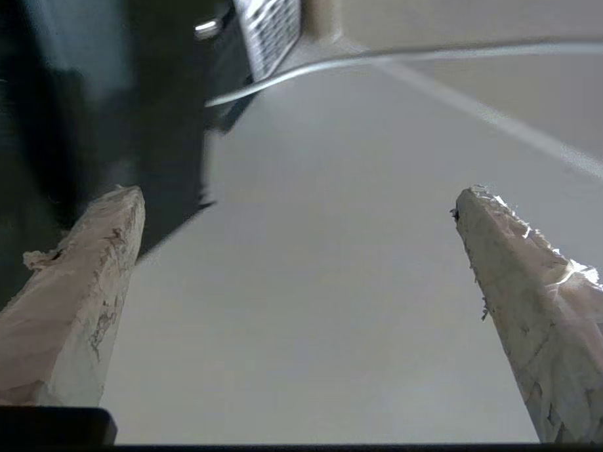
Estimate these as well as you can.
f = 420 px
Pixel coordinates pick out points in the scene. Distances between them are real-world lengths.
### how far away is pixel (333, 170) from pixel (257, 367)
No need to be exact. Don't use digits.
twenty-four centimetres

### How far are pixel (168, 367) and pixel (124, 411) from each other? No need to be exact. Don't use digits.
seven centimetres

### How far back from the lens is pixel (541, 26)? No need to be exact. Don't use digits.
thirty-seven centimetres

### Estimate the distance that separates pixel (275, 283) and pixel (541, 26). No need to be exact. Don't use digits.
thirty-four centimetres

